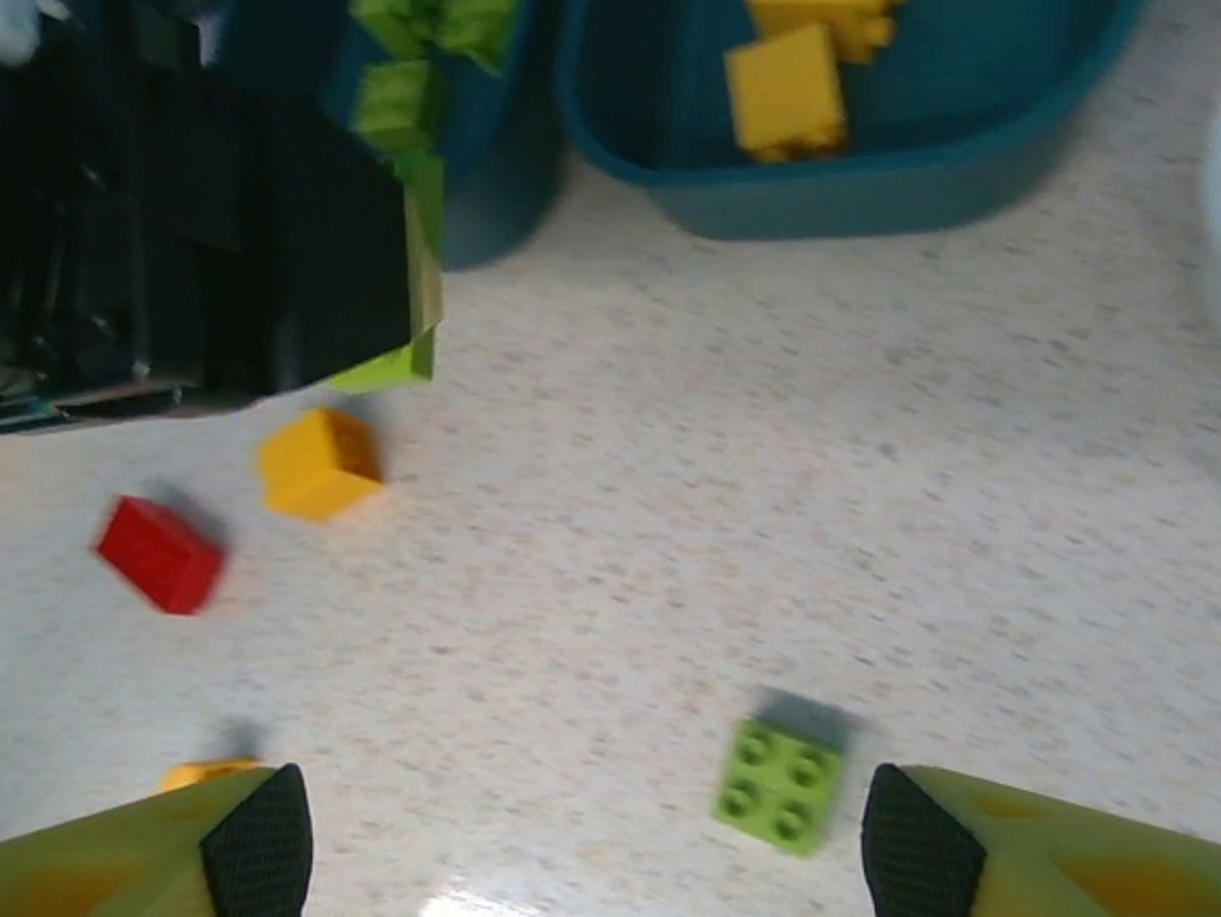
(1) Is the red lego at x=159, y=554's width bigger than 6.7 centimetres?
Solution: no
(2) Identify the one closer to the camera: the red lego at x=159, y=554 or the dark teal rounded plastic tub at x=962, y=110. Use a full sentence.
Solution: Depth-wise, of the red lego at x=159, y=554 and the dark teal rounded plastic tub at x=962, y=110, the nearer is the dark teal rounded plastic tub.
(3) How much is the width of the orange-yellow square plastic brick at x=320, y=465? Use a full sentence.
Solution: For the orange-yellow square plastic brick at x=320, y=465, the width is 5.0 centimetres.
